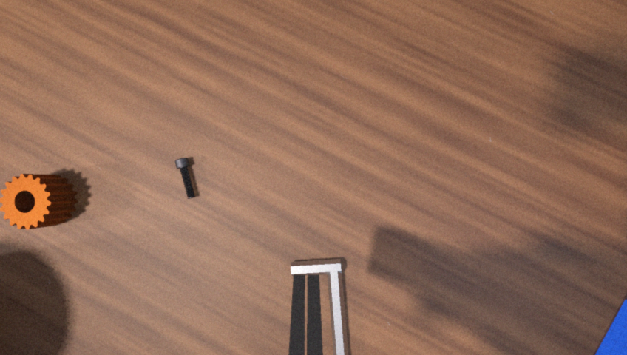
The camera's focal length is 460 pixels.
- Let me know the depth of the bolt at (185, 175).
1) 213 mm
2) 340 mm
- 1) 213 mm
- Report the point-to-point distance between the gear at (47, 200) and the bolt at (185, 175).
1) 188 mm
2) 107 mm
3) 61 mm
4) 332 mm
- 3) 61 mm
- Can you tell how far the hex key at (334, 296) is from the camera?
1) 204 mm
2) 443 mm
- 1) 204 mm
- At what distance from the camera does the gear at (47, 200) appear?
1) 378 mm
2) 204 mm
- 2) 204 mm
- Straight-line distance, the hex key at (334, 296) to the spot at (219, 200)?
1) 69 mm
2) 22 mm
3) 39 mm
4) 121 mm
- 1) 69 mm
